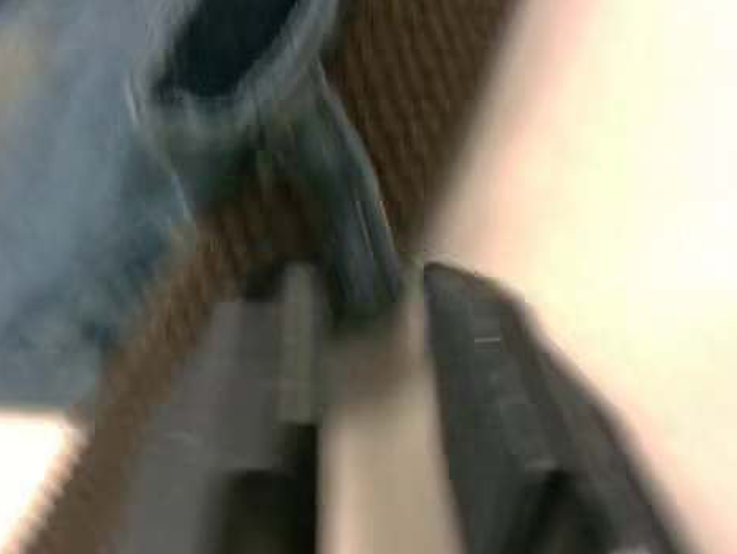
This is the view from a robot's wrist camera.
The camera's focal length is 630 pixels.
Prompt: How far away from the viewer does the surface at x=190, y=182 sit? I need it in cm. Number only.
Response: 8.8

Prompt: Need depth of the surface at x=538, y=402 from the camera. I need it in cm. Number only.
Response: 6.6

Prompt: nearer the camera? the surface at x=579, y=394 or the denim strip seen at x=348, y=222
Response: surface at x=579, y=394

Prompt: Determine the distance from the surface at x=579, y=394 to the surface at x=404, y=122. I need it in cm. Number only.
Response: 5.6

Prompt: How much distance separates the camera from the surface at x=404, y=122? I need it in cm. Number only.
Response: 10.5

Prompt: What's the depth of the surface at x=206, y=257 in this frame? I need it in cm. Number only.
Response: 9.5

